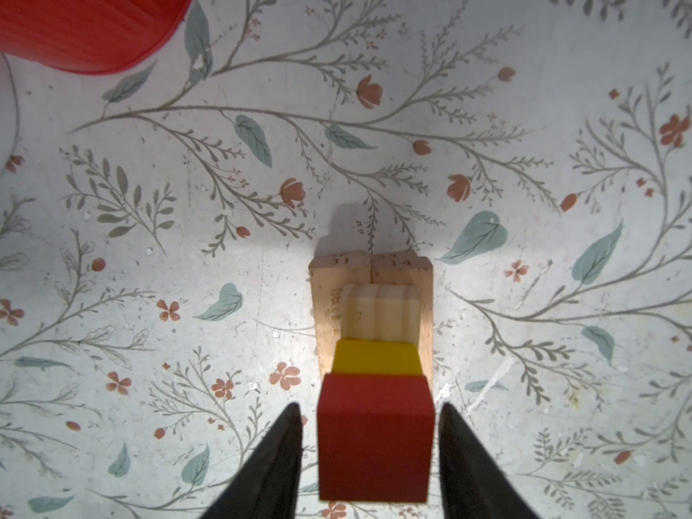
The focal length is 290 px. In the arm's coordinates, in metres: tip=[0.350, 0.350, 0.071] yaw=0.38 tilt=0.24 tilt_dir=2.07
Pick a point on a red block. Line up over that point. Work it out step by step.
Red block: pixel (376, 411)
Where the gripper would land: (368, 419)
Error right in the picture ≈ 0.002 m
Error up in the picture ≈ 0.016 m
Picture right, in the arm's axes = (cos(yaw), sin(yaw)) = (cos(0.38), sin(0.38)) = (0.929, 0.371)
Picture up, in the arm's axes = (-sin(yaw), cos(yaw)) = (-0.371, 0.929)
Move = error right · picture right + error up · picture up = 0.002 · (0.929, 0.371) + 0.016 · (-0.371, 0.929) = (-0.004, 0.016) m
Goal = tip + move = (0.350, 0.350) + (-0.004, 0.016) = (0.346, 0.366) m
Distance to move = √((-0.004)² + 0.016²) = 0.016 m
Lined up already (within 0.02 m)? 0.016 < 0.02, so yes
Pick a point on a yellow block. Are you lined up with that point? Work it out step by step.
Yellow block: pixel (364, 357)
Where the gripper would land: (368, 419)
Error right in the picture ≈ -0.001 m
Error up in the picture ≈ 0.019 m
Picture right, in the arm's axes = (cos(yaw), sin(yaw)) = (cos(0.38), sin(0.38)) = (0.929, 0.371)
Picture up, in the arm's axes = (-sin(yaw), cos(yaw)) = (-0.371, 0.929)
Move = error right · picture right + error up · picture up = -0.001 · (0.929, 0.371) + 0.019 · (-0.371, 0.929) = (-0.008, 0.017) m
Goal = tip + move = (0.350, 0.350) + (-0.008, 0.017) = (0.342, 0.367) m
Distance to move = √((-0.008)² + 0.017²) = 0.019 m
Lined up (within 0.02 m)? 0.019 < 0.02, so yes
